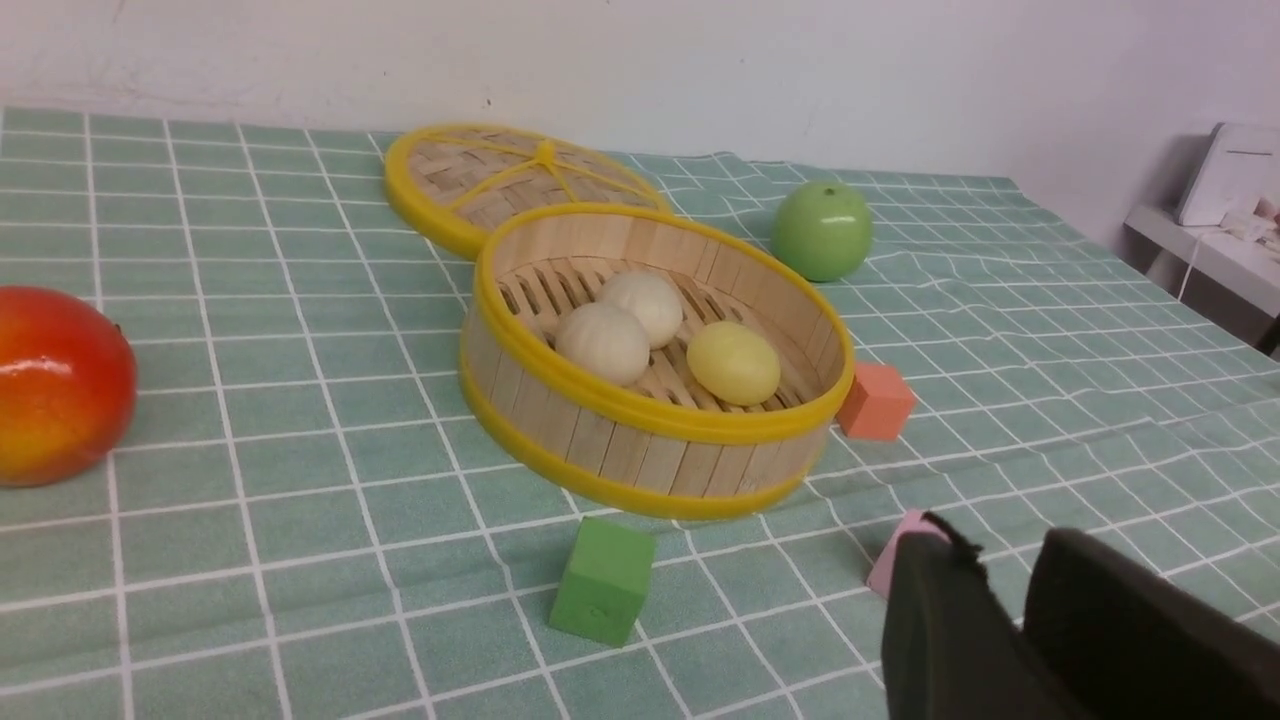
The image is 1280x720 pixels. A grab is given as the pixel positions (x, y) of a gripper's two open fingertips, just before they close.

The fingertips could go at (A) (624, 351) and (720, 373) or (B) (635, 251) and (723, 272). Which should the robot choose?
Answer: A

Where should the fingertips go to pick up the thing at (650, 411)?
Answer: [[446, 305], [575, 341]]

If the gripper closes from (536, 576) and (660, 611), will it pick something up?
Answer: Yes

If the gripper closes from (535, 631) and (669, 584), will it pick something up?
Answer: Yes

